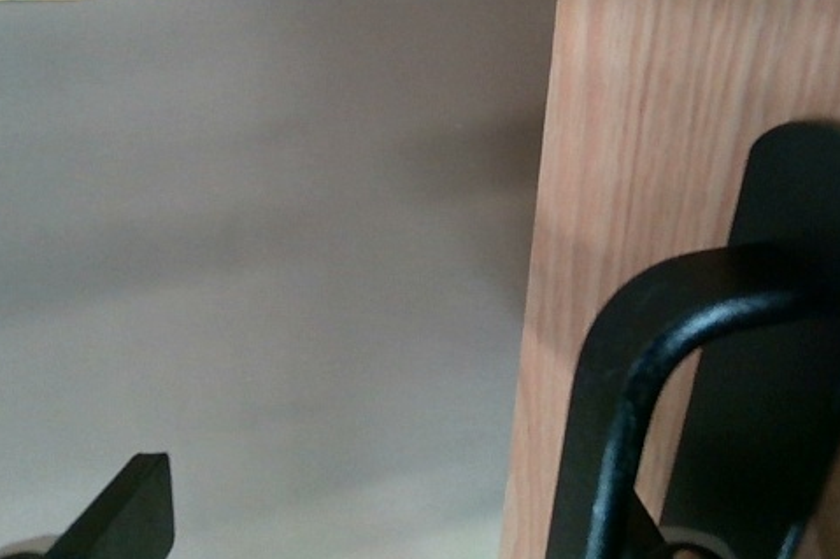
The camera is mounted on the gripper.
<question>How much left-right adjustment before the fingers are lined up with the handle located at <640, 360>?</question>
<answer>Right: 46mm</answer>
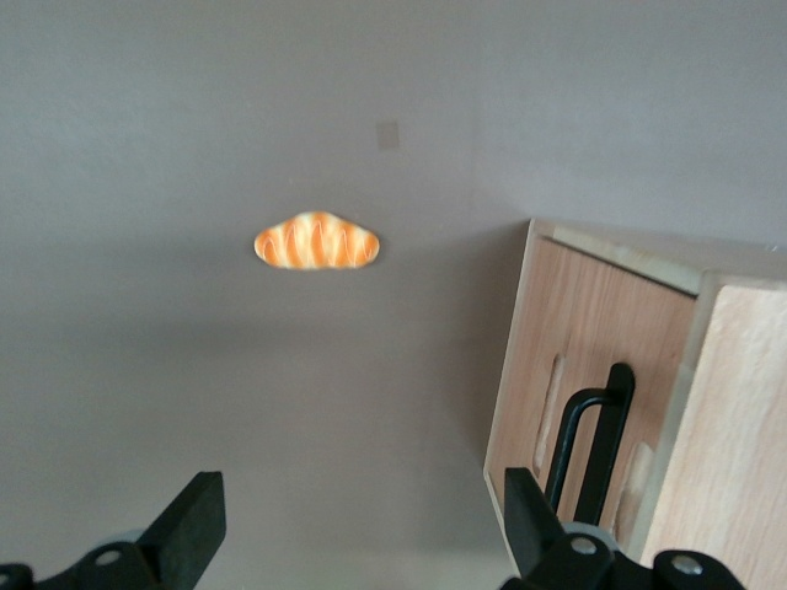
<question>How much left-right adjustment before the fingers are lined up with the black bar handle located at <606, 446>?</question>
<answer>Right: 157mm</answer>
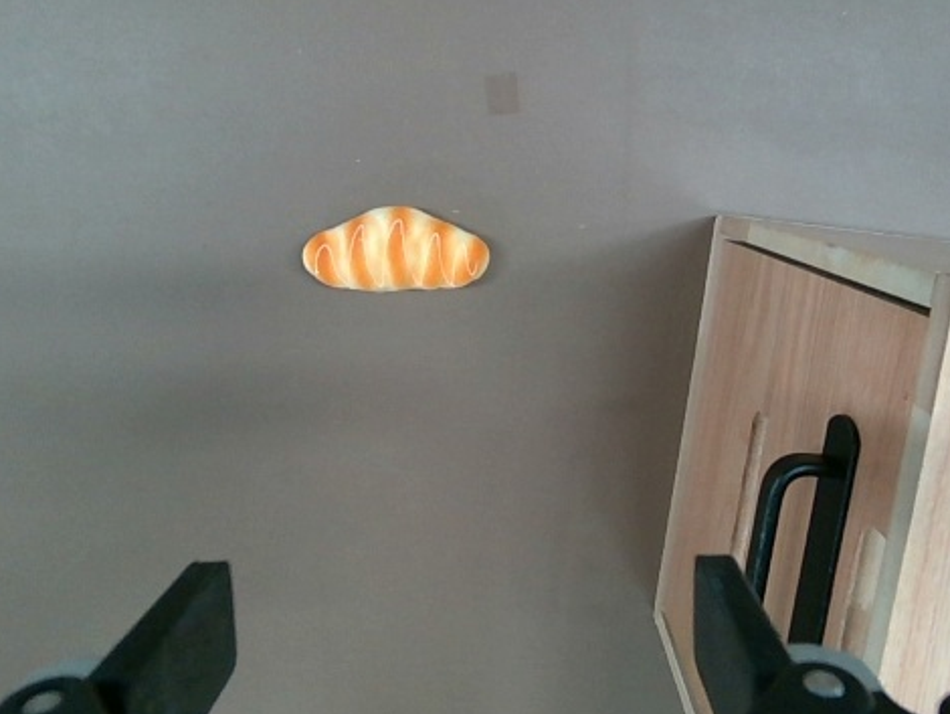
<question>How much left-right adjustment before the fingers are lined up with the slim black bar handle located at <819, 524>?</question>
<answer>Right: 156mm</answer>
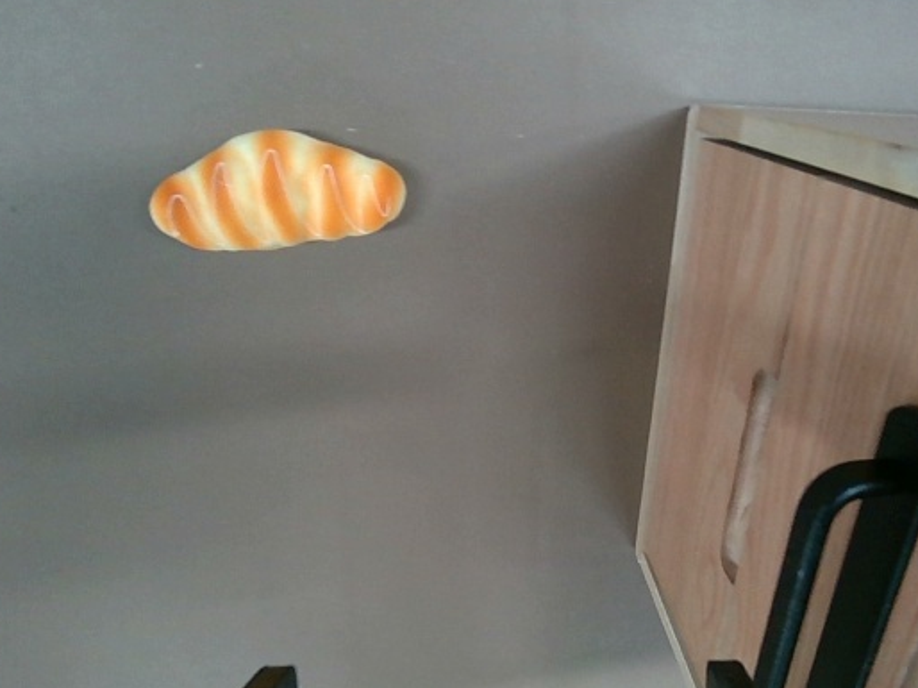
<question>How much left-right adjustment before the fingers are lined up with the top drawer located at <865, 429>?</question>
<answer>Right: 129mm</answer>
